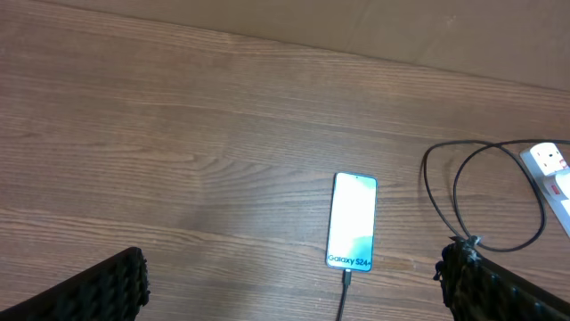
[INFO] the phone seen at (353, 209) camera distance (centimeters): 49.1
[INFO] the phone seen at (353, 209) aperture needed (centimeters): 7.5
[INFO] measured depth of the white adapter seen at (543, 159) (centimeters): 53.1
